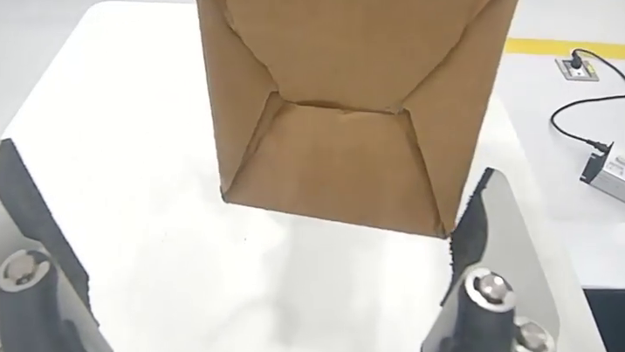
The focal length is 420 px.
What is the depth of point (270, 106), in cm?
13.0
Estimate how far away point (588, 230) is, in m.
0.694
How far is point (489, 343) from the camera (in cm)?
6.9
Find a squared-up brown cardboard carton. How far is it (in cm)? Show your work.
Location: (353, 59)
Opposite edges: (202, 43), (490, 89)
Apparent span = sqrt((490 - 202)^2 + (89 - 43)^2) = 292 px
Physical span ≈ 7.8 cm
Depth = focal length * physical span / apparent span = 420 * 7.8 / 292 = 11.2 cm
